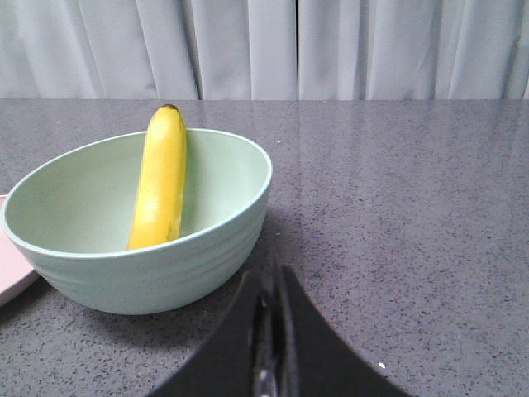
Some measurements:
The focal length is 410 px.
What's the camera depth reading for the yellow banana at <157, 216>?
about 0.343 meters

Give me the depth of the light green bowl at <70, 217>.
about 0.359 meters

